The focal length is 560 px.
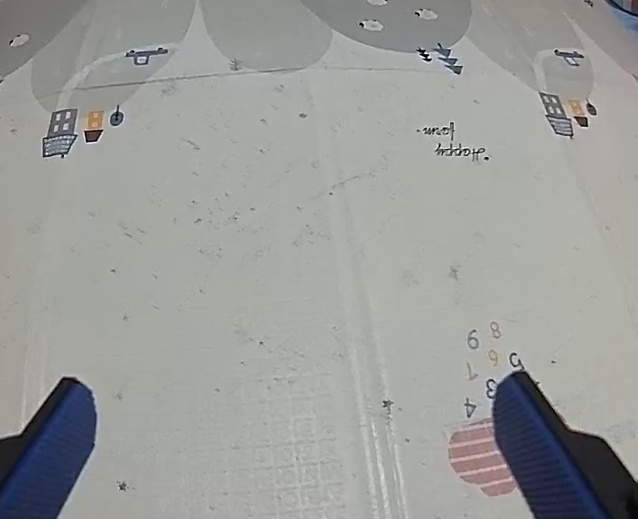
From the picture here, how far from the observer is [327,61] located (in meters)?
0.873

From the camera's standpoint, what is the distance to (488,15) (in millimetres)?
1006

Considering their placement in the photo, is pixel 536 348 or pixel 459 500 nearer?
pixel 459 500

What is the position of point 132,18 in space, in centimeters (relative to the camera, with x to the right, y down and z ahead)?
(-34.3, -44.4, 91.7)

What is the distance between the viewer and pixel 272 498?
1.747 feet

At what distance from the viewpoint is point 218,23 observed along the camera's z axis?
3.009 feet

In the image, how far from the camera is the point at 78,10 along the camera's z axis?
0.932m

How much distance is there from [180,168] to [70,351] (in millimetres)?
292

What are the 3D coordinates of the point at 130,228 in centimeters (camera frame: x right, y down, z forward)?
(-24.2, -3.8, 68.4)

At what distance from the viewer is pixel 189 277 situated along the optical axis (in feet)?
2.155

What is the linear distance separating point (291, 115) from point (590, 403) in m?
0.577

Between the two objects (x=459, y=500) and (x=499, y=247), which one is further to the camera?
(x=499, y=247)

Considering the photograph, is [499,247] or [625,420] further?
[499,247]

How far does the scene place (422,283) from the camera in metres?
0.681

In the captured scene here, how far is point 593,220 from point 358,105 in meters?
0.398

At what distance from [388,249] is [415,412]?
0.211m

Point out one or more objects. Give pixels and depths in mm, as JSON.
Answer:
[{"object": "pale play mat", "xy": [291, 209], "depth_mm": 717}]

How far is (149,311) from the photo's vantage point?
0.629 metres
